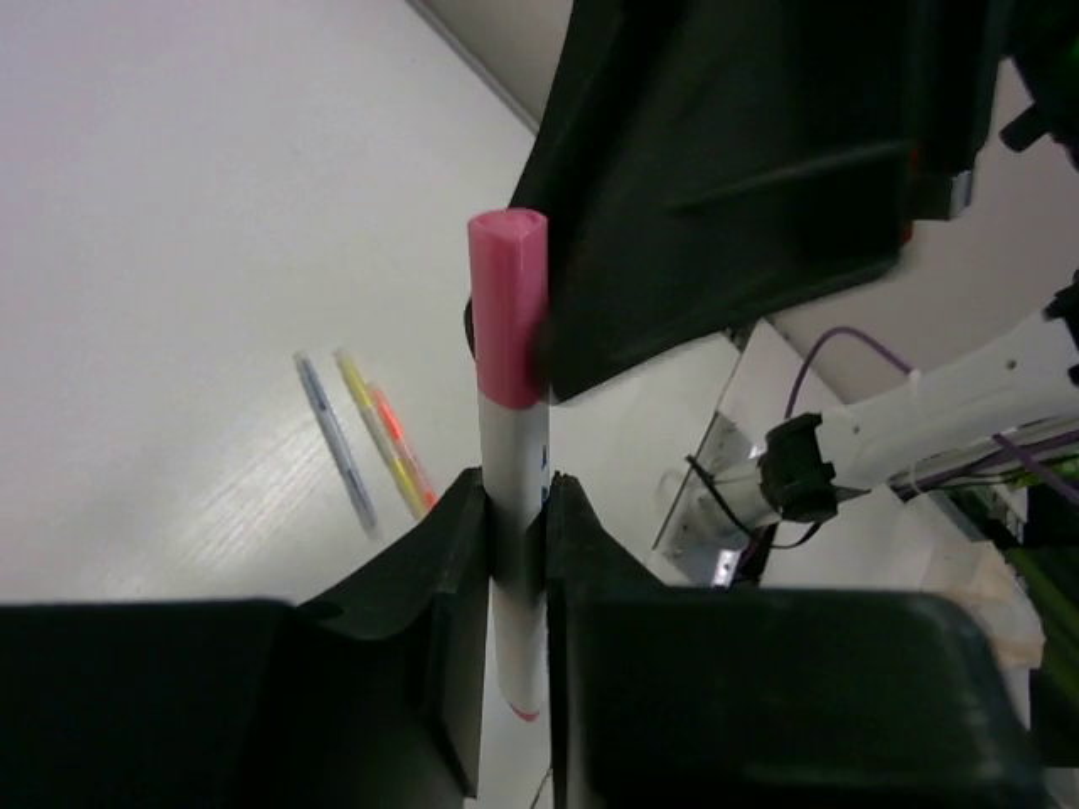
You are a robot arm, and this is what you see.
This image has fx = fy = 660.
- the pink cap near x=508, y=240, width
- 1.1cm
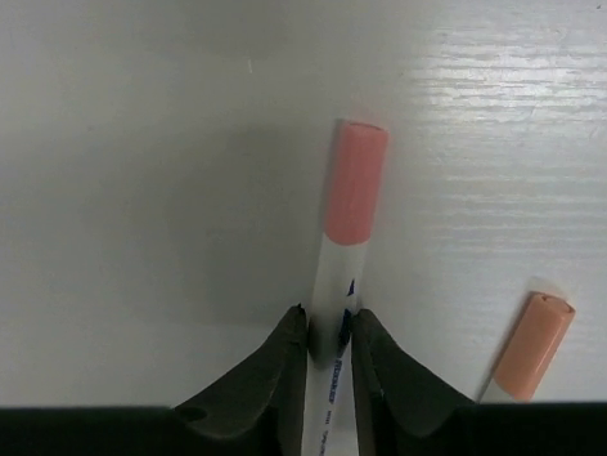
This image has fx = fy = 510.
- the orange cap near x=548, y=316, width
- 1.3cm
